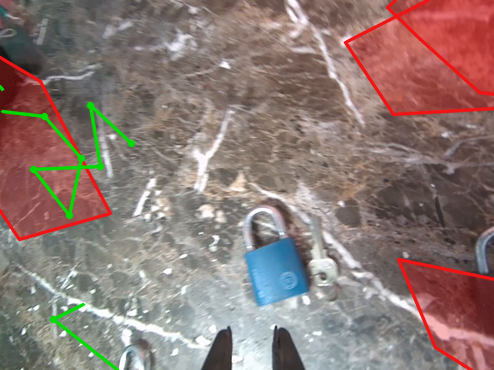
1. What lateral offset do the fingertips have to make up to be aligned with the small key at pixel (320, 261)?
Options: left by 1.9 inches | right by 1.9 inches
right by 1.9 inches
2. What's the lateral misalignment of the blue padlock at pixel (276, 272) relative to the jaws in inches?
right by 0.8 inches
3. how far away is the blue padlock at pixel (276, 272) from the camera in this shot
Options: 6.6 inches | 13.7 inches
6.6 inches
